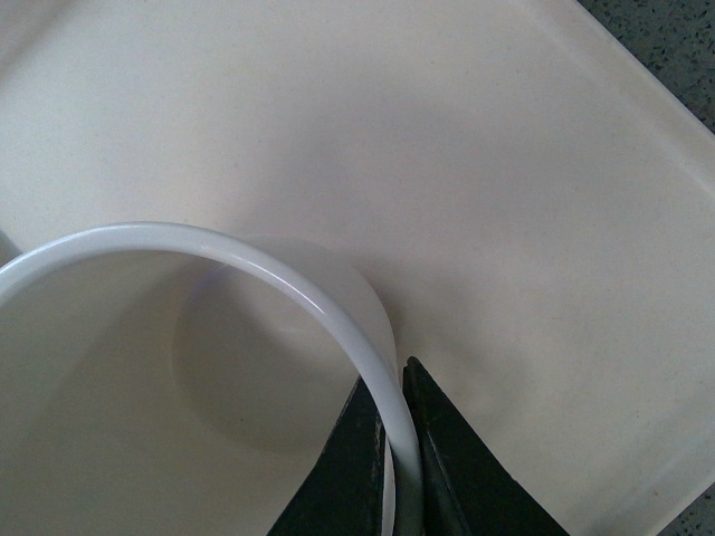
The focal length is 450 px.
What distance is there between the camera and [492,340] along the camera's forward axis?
0.164 m

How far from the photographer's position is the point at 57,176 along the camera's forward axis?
16.6 cm

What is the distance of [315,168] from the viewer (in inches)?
6.48

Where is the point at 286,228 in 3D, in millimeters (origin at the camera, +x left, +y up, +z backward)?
(26, 17, -165)

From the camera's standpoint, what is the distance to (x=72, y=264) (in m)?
0.073

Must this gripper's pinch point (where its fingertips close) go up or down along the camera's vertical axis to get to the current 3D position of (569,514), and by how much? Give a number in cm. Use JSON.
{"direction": "down", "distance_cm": 6.7}

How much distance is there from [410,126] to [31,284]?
0.129m

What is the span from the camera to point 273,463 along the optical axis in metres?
0.159

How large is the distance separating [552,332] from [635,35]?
114 millimetres

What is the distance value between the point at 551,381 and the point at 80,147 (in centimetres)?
19.6

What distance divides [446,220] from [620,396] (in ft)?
0.301

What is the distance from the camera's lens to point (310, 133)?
0.164 meters

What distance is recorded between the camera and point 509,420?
16.4 cm

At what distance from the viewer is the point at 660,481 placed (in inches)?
6.28

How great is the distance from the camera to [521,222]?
0.536 feet

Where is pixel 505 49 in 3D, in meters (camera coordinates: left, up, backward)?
(-0.054, 0.082, -0.163)

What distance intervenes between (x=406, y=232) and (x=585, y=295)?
0.230 feet

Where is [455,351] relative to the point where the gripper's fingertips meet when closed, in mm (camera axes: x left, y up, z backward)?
(-28, -6, -64)

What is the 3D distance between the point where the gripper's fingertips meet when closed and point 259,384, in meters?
0.079

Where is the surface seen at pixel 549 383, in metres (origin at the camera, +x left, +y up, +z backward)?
(-0.071, -0.041, -0.163)

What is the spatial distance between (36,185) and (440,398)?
0.557ft

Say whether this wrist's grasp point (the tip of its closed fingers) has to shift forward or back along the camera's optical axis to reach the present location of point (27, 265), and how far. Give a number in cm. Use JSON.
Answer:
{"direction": "back", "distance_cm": 2.9}
